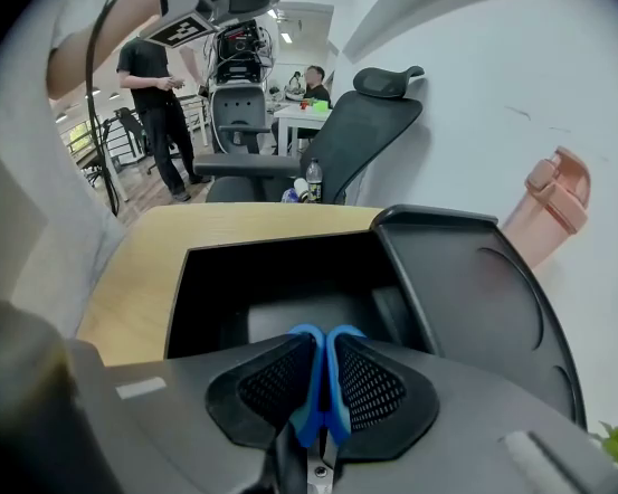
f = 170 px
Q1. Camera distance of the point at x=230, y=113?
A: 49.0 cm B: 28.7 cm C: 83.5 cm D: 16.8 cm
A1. C

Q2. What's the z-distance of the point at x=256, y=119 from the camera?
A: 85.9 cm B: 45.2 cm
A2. A

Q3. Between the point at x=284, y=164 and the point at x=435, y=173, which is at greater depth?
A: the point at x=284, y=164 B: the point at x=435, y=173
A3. B

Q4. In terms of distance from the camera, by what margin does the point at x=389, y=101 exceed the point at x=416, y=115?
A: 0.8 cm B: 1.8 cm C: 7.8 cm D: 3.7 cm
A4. C

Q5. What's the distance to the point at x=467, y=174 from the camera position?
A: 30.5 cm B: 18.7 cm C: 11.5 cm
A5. A

